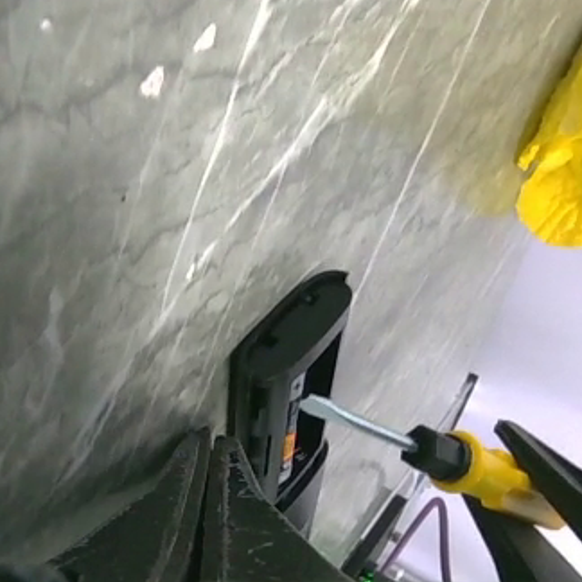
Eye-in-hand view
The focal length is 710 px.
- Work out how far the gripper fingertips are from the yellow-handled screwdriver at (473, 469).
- Roughly 9.1 cm.
